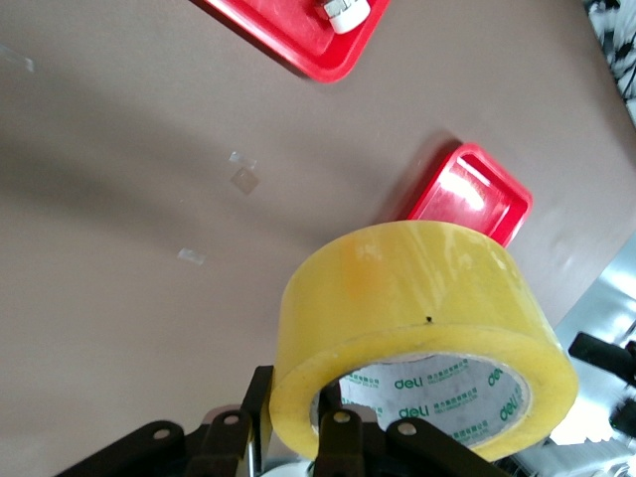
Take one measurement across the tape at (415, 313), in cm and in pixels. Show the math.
True size ≈ 9.2 cm
Opposite edges: (278, 337), (557, 342)
Apparent size = sqrt((557 - 278)^2 + (342 - 337)^2) = 279 px
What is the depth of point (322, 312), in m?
0.12
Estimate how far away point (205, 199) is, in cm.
44.3
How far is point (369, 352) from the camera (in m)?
0.11
